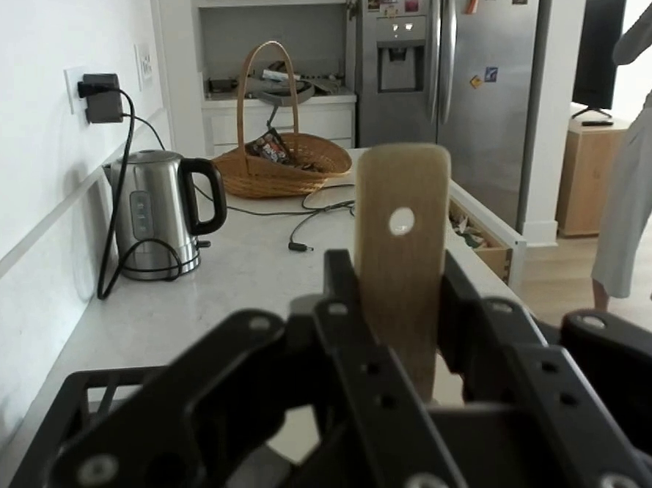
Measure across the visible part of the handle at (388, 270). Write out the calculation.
Actual size ≈ 2.3 cm
Edge pixels: (355, 269), (442, 273)
Size in pixels = √((442 - 355)² + (273 - 269)²) = 87 px
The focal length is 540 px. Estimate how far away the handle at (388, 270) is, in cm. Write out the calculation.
Depth = focal length · actual size / size in pixels = 540 · 2.3 / 87 = 14.3 cm
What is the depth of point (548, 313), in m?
2.443
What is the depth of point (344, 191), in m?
1.241
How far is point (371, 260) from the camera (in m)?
0.143
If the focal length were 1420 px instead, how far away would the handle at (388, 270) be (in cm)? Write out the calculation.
Depth = focal length · actual size / size in pixels = 1420 · 2.3 / 87 = 37.5 cm
